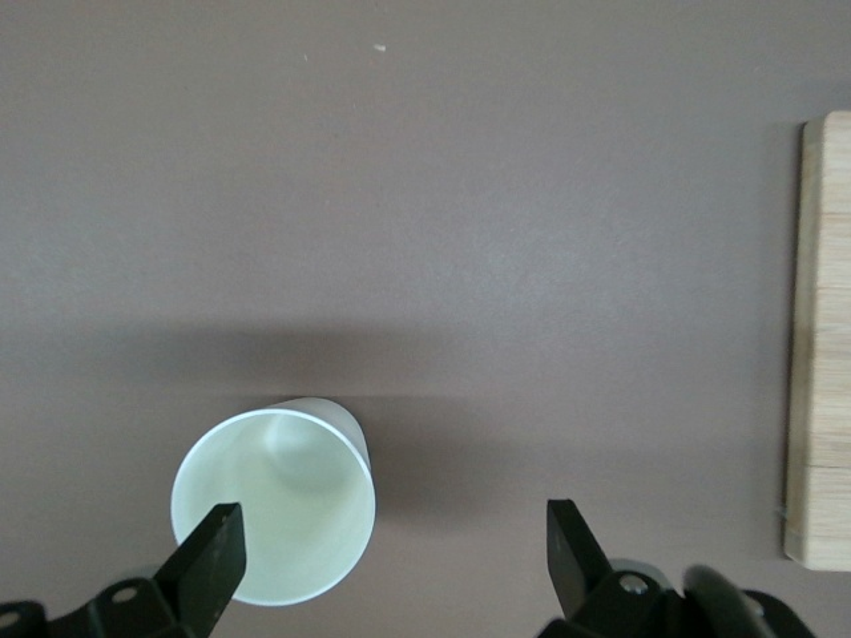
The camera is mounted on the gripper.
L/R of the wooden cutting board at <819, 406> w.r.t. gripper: Right.
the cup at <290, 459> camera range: 27.1 centimeters.
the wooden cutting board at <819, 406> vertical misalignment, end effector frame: Up by 0.4 centimeters.
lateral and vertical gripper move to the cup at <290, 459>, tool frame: Left by 6.1 centimeters / down by 2.6 centimeters.
